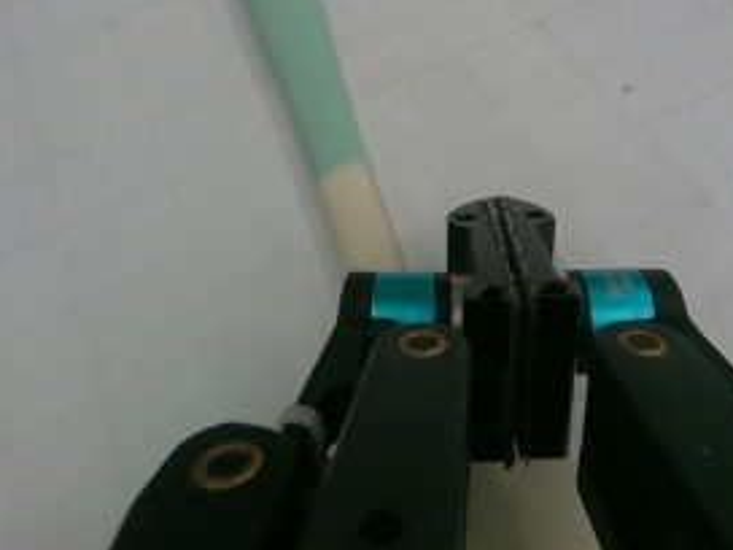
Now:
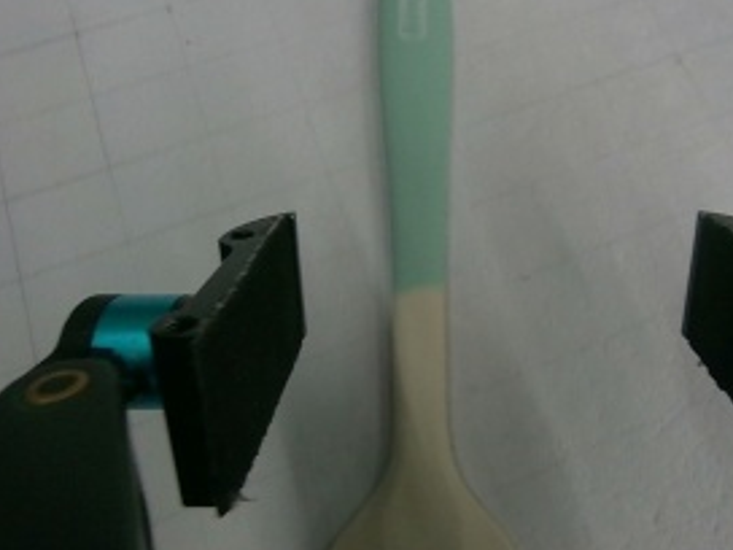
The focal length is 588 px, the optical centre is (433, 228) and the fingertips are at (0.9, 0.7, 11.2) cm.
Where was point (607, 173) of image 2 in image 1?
[474, 138]
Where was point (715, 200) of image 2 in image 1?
[598, 148]
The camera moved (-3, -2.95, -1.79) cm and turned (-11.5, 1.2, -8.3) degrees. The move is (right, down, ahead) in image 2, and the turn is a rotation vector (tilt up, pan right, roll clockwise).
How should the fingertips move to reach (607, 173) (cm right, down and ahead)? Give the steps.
In image 1: (474, 138)
Lens distortion: small
Corrected for the turn = (474, 138) rotated by (11.5, -1.2, 8.3) degrees = (485, 19)
Parallax in y = 19 − 173 = -154 px
Pixels from centre = 19 − 228 = -209 px
Depth = (focal length × move down − pixels from centre × move ahead) ÷ parallax = (588 × (-2.95) − (-209) × (-1.79)) ÷ (-154) = (-1734.6 − 374.11) ÷ (-154) = -2108.71 ÷ (-154) = 13.7 cm
Right of the camera = (x − centre x) × depth ÷ focal length = (607 − 433) × 13.7 ÷ 588 = 4.1 cm
Down from the camera = (y − centre y) × depth ÷ focal length = (173 − 228) × 13.7 ÷ 588 = -1.3 cm
From the fingertips = (right, down, depth) − fingertips = (4.1, -1.3, 13.7) − (0.9, 0.7, 11.2) = (3.2, -2.0, 2.5) cm
Would the fingertips close on that exact spot? no
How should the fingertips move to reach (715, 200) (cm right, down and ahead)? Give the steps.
In image 1: (598, 148)
Lens distortion: small
Corrected for the turn = (598, 148) rotated by (11.5, -1.2, 8.3) degrees = (611, 49)
Parallax in y = 49 − 200 = -151 px
Pixels from centre = 49 − 228 = -179 px
Depth = (focal length × move down − pixels from centre × move ahead) ÷ parallax = (588 × (-2.95) − (-179) × (-1.79)) ÷ (-151) = (-1734.6 − 320.41) ÷ (-151) = -2055.01 ÷ (-151) = 13.6 cm
Right of the camera = (x − centre x) × depth ÷ focal length = (715 − 433) × 13.6 ÷ 588 = 6.5 cm
Down from the camera = (y − centre y) × depth ÷ focal length = (200 − 228) × 13.6 ÷ 588 = -0.6 cm
From the fingertips = (right, down, depth) − fingertips = (6.5, -0.6, 13.6) − (0.9, 0.7, 11.2) = (5.6, -1.3, 2.4) cm
Would the fingertips close on that exact spot? no
